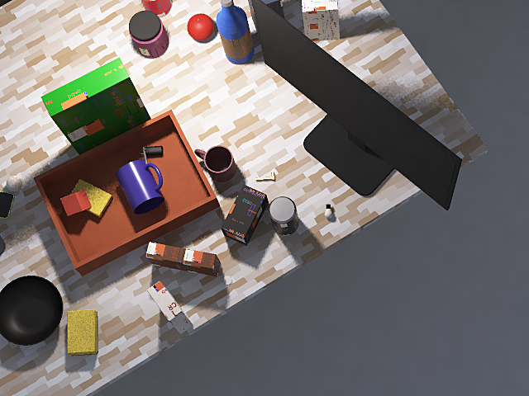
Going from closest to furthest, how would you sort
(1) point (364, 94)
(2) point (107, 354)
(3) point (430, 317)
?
(1) point (364, 94), (2) point (107, 354), (3) point (430, 317)

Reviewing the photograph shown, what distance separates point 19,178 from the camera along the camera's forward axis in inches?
109.27

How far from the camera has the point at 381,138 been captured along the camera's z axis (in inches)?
98.50

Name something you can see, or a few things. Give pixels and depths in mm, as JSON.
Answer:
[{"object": "sponge", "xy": [94, 198], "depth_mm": 2744}]

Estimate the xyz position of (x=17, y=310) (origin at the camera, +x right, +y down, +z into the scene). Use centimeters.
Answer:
(-60.3, 27.6, 270.1)

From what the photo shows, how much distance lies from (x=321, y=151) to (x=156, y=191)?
0.42 meters

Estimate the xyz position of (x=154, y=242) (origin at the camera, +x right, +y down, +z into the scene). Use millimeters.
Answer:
(-263, 107, 2635)

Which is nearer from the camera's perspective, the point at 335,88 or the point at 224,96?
the point at 335,88

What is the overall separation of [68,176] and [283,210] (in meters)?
0.58

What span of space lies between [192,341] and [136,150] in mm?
861

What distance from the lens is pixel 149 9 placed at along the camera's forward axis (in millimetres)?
2861

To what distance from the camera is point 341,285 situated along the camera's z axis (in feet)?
11.31

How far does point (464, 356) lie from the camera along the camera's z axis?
335.1 cm

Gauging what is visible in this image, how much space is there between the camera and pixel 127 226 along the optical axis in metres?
2.74

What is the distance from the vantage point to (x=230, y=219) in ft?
8.70

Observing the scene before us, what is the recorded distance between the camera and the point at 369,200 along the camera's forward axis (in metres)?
2.71

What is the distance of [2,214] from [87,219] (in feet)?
0.71

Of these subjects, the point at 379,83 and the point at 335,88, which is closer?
the point at 335,88
